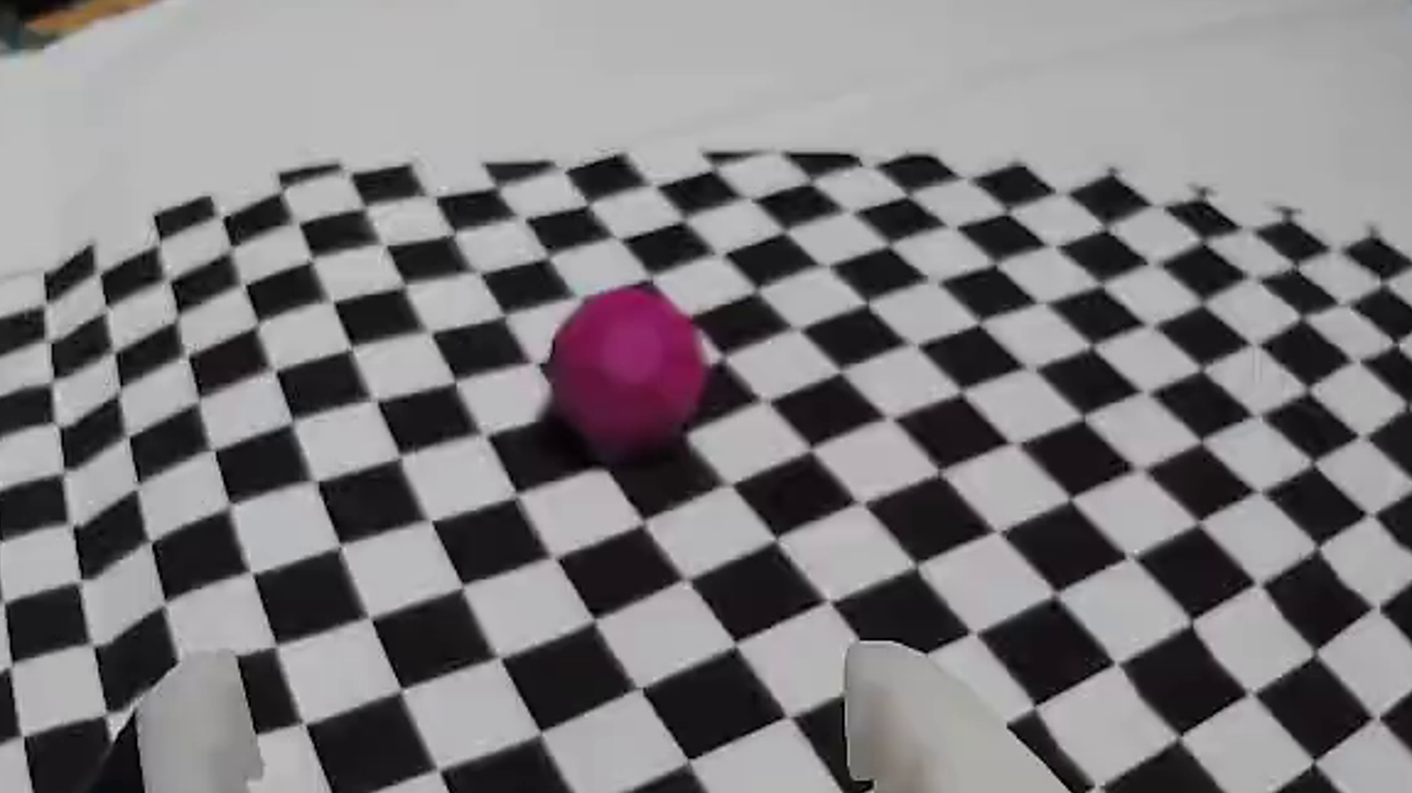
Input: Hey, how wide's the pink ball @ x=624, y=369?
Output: 0.033 meters.
